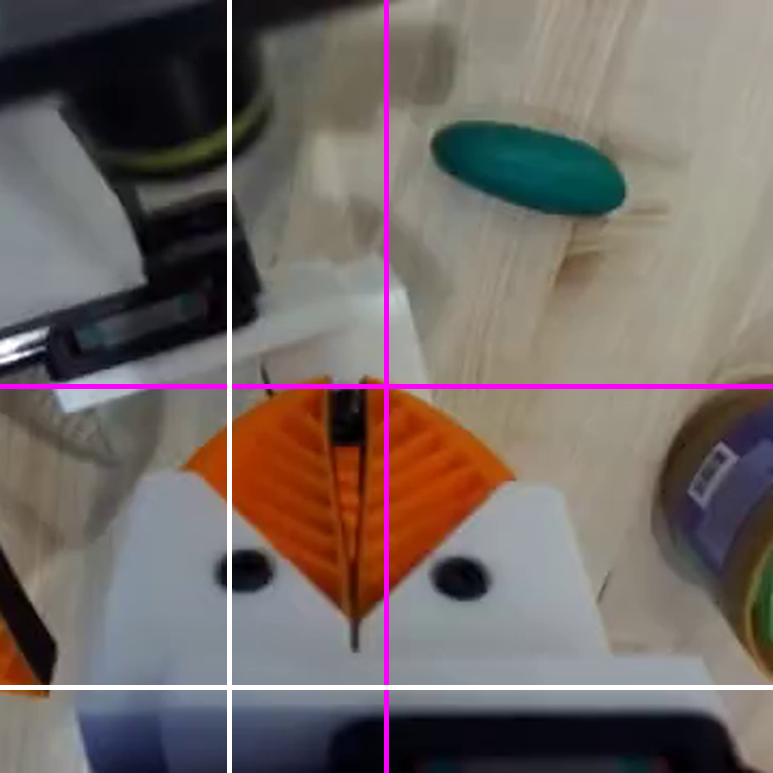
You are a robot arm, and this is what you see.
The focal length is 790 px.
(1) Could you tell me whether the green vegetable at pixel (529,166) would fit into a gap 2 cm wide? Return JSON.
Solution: {"result": false}
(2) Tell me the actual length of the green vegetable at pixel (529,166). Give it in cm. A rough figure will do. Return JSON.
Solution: {"result_cm": 9}
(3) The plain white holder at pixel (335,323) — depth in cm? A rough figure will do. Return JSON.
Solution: {"result_cm": 19}
